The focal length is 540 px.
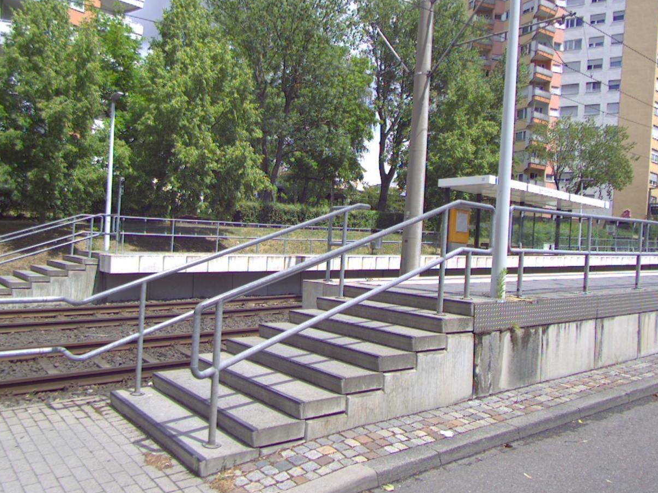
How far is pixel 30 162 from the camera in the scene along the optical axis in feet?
61.1

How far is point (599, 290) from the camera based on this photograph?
22.6ft

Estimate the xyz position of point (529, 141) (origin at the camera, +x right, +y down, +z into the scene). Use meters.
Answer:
(21.71, -11.12, 62.57)

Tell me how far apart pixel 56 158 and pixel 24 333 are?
11.9 metres

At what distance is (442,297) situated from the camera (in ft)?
17.2

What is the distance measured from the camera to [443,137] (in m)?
37.2

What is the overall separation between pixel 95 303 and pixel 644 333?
947 centimetres

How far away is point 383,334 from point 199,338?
4.31m

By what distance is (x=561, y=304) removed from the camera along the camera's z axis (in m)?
6.33

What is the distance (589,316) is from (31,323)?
26.8ft

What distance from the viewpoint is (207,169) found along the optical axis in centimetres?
2150

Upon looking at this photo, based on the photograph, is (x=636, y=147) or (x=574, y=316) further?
(x=636, y=147)

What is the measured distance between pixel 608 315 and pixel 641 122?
2900 inches

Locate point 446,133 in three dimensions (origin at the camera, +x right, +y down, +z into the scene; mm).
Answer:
(7636, -7232, 37118)

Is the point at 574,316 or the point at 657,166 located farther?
the point at 657,166

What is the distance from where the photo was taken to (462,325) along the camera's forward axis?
5.02m

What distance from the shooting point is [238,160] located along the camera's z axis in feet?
70.1

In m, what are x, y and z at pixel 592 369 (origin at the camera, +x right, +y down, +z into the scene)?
(2.94, 1.34, 6.53)

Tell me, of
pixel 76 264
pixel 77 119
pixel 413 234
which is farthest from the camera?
pixel 77 119

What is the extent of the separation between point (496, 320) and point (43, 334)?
20.4 ft

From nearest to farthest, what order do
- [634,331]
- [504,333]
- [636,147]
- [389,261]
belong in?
[504,333] < [634,331] < [389,261] < [636,147]

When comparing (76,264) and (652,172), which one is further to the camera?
(652,172)

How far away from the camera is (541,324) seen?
604 cm
